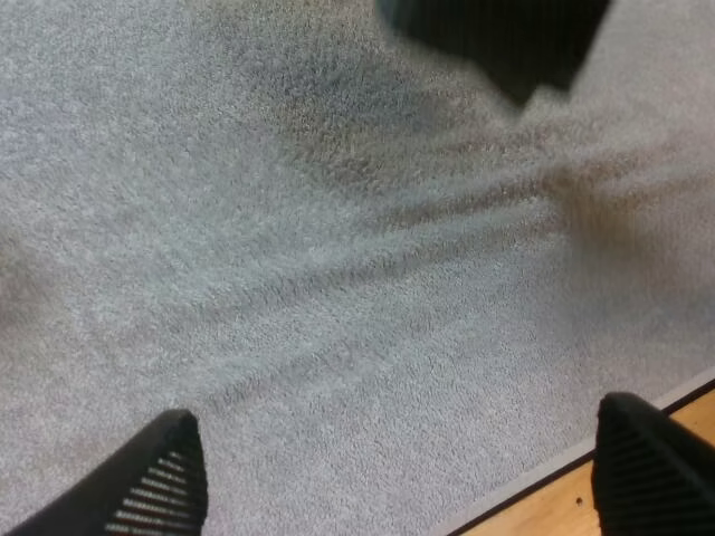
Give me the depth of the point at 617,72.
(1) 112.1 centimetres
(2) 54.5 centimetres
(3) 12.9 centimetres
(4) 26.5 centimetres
(2)
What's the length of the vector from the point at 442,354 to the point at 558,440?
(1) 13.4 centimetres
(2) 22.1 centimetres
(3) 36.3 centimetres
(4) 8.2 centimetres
(4)
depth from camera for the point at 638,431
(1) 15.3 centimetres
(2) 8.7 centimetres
(2)
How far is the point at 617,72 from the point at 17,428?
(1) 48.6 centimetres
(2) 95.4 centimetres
(1)
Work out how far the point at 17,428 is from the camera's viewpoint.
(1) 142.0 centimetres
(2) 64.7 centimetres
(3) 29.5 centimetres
(3)
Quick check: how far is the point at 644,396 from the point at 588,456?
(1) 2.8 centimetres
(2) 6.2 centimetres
(2)
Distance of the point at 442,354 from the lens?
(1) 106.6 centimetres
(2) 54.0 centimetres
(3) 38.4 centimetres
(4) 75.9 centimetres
(3)
